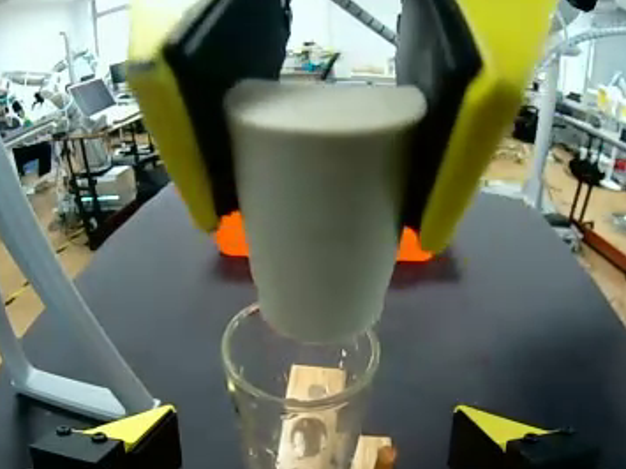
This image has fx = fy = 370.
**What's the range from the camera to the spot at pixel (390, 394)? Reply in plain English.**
The depth of the spot at pixel (390, 394) is 27.6cm.

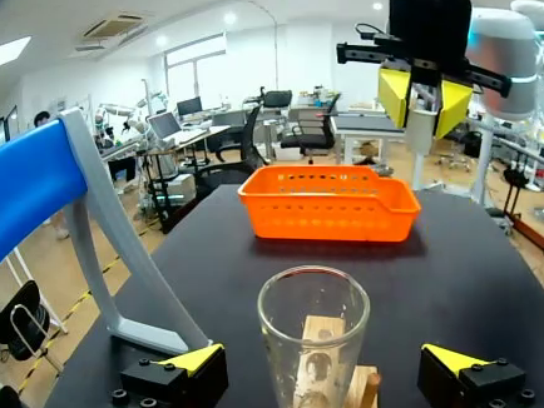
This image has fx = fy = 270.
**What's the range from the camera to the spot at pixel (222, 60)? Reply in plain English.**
The depth of the spot at pixel (222, 60) is 508.7cm.

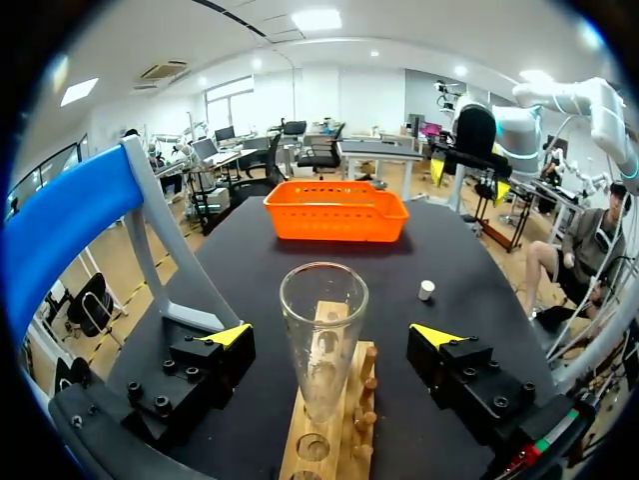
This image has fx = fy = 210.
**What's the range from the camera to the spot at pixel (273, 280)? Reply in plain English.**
The depth of the spot at pixel (273, 280) is 35.3cm.

